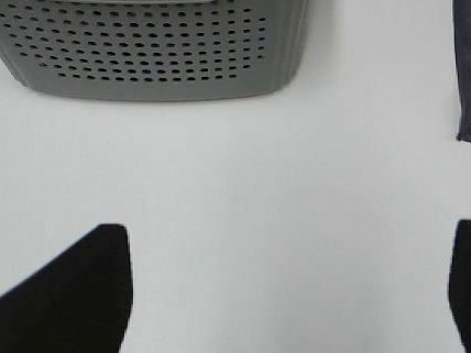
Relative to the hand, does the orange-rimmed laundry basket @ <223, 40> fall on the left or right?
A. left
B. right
A
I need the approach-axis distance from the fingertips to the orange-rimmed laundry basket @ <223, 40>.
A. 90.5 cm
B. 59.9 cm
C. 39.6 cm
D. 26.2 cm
D
